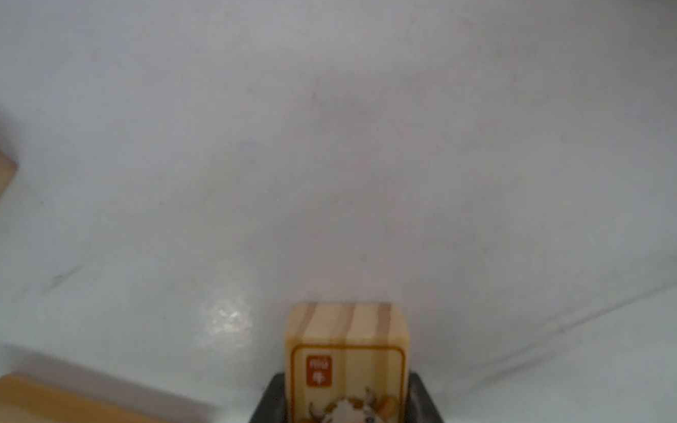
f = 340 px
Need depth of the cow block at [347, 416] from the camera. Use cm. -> About 8.3cm.
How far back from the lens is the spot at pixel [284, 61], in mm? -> About 79mm.
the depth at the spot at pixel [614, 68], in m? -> About 0.077m.
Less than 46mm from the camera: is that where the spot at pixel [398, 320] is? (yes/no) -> No.
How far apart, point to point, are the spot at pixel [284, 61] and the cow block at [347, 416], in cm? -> About 7.9cm.
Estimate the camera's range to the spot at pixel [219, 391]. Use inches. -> About 4.0in.
